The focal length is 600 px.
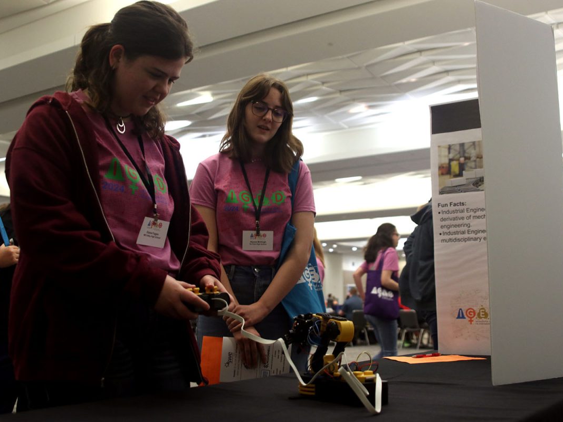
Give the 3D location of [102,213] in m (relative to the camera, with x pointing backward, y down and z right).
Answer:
(-1.06, 0.01, -0.31)

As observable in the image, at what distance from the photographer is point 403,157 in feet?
29.1

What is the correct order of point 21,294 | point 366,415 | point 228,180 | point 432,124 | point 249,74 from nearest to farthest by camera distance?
point 366,415
point 21,294
point 228,180
point 432,124
point 249,74

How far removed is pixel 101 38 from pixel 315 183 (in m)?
10.7

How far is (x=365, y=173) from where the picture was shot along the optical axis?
10.2 metres

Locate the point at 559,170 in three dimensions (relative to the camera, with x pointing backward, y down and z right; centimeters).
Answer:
(-140, -9, 65)

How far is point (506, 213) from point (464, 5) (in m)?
3.69

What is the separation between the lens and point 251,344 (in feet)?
4.80

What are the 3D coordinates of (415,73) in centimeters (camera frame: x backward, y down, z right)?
(-683, -156, 152)

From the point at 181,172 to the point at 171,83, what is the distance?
0.63 feet

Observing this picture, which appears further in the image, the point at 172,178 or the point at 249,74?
the point at 249,74

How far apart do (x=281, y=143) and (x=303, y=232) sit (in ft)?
0.89

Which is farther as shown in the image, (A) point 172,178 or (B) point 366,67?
(B) point 366,67

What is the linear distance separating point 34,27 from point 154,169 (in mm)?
5114

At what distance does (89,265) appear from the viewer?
0.96 metres

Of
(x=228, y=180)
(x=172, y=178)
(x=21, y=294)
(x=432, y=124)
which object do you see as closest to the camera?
(x=21, y=294)

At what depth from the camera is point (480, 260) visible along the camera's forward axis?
1.90 meters

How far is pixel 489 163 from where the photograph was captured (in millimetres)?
1200

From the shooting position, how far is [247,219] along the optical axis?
1.68 meters

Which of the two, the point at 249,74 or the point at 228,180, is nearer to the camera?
the point at 228,180

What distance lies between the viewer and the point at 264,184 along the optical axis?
1.71 meters

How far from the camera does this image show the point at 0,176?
38.6 feet

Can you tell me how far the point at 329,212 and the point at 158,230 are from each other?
489 inches
